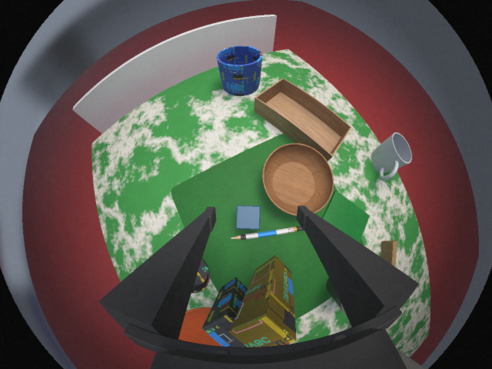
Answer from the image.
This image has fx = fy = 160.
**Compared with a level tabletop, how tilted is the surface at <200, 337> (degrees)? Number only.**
0

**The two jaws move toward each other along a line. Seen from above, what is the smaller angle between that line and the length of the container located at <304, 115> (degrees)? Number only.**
43

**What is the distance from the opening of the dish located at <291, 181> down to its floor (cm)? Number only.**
4

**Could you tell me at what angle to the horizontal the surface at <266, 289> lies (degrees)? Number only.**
90

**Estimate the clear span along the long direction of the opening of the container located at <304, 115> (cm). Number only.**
18

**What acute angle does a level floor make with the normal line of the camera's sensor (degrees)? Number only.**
75

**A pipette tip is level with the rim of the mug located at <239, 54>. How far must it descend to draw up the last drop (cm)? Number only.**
8

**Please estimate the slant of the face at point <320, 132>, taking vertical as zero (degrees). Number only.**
90

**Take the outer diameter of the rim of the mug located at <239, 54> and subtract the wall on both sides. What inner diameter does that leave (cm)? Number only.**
9

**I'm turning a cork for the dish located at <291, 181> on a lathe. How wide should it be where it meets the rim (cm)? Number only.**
12

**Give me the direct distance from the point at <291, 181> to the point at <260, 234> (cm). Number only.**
11

